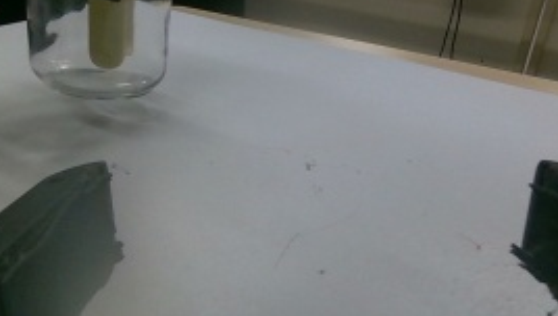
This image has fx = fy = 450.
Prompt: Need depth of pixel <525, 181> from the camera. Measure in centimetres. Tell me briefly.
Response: Seen from the camera, pixel <525, 181> lies at a depth of 26.2 cm.

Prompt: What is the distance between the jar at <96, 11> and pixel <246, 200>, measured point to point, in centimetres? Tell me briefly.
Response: Taking depth into account, the jar at <96, 11> and pixel <246, 200> are 13.8 cm apart.

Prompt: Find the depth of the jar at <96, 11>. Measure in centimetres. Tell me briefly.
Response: The jar at <96, 11> sits 25.6 cm from the camera.

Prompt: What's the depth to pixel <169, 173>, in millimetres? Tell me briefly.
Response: Pixel <169, 173> has a depth from the camera of 264 mm.

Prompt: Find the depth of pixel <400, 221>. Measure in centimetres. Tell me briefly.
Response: The range from the camera to pixel <400, 221> is 23.0 cm.

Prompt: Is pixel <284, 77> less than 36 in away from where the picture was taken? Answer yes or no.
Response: Yes.

